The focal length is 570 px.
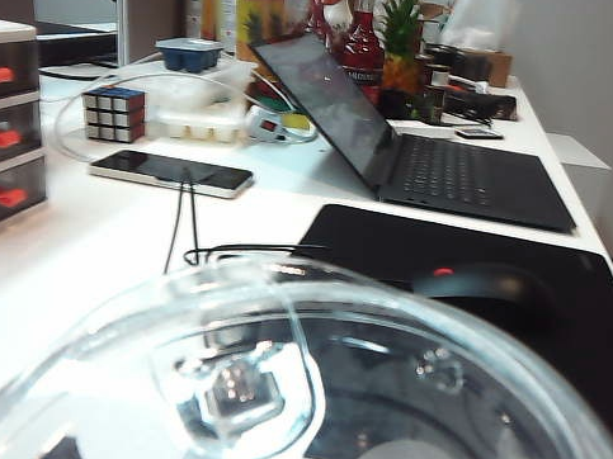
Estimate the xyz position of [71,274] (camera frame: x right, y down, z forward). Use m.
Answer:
(-0.172, 0.033, 0.437)

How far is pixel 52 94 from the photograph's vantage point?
958 mm

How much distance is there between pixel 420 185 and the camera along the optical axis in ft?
2.184

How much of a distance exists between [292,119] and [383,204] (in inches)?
12.70

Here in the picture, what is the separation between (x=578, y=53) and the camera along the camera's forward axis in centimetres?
195.6

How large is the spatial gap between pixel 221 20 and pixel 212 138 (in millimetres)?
287

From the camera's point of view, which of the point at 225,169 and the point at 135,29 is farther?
the point at 135,29

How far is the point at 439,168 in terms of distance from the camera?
74.7 centimetres

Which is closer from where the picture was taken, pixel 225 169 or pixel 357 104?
pixel 225 169

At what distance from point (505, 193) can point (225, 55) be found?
1.736 feet

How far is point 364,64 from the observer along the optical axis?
92.3 centimetres

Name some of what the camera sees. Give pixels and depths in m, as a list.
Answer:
- mouse (485,293): 0.414 m

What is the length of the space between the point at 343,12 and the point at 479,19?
82.8cm

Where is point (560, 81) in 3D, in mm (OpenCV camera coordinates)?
(902, -526, 2003)

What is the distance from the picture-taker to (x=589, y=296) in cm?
46.9

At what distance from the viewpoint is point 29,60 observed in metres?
0.482

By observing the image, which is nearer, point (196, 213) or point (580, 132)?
point (196, 213)

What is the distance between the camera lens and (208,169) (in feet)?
2.178
